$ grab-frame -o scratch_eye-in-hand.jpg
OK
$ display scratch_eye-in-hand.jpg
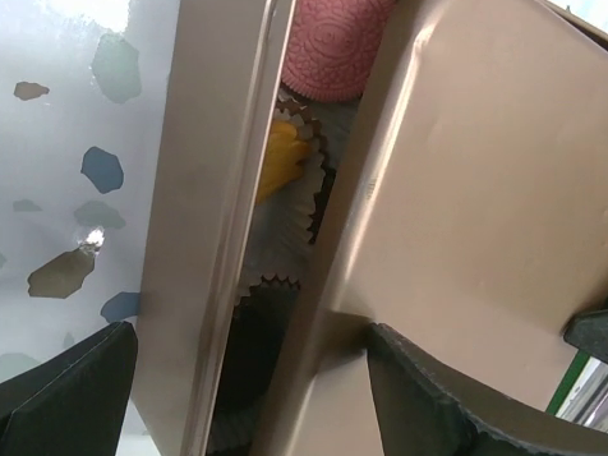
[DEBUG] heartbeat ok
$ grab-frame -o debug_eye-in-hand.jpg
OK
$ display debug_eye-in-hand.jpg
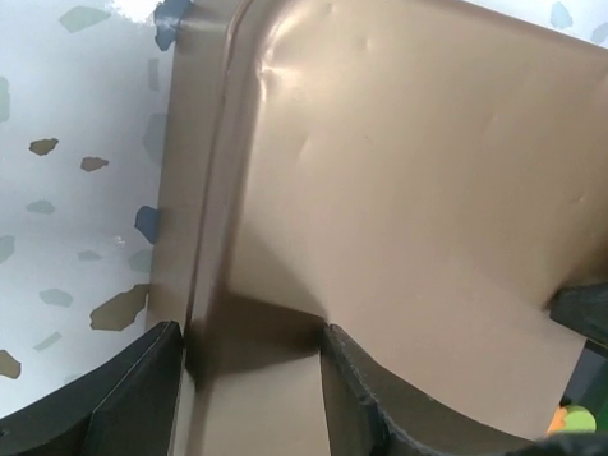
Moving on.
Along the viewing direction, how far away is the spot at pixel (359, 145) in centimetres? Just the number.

13.2

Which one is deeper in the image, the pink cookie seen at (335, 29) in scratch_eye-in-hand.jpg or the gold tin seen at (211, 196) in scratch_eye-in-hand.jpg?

pink cookie

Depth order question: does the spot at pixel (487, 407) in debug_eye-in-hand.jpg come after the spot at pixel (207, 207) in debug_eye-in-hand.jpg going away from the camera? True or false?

True.

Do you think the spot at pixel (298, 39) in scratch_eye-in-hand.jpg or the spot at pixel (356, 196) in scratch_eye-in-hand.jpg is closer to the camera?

spot at pixel (356, 196) in scratch_eye-in-hand.jpg

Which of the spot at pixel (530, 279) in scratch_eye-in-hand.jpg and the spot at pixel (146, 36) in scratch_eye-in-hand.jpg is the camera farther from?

spot at pixel (530, 279) in scratch_eye-in-hand.jpg

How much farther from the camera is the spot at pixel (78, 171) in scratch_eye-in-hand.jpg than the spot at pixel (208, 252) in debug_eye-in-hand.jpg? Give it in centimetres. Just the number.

2.3

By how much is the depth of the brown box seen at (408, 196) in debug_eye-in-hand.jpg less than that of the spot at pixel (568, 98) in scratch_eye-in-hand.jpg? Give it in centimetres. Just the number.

2.2

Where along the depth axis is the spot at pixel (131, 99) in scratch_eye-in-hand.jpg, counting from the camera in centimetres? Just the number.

15.5

